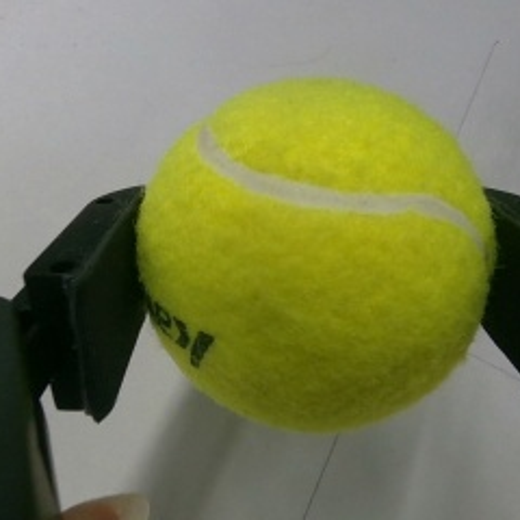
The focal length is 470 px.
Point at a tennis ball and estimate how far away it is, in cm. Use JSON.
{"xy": [317, 230], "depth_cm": 7.2}
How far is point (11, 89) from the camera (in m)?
0.19
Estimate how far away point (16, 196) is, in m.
0.17
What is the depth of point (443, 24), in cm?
26.1
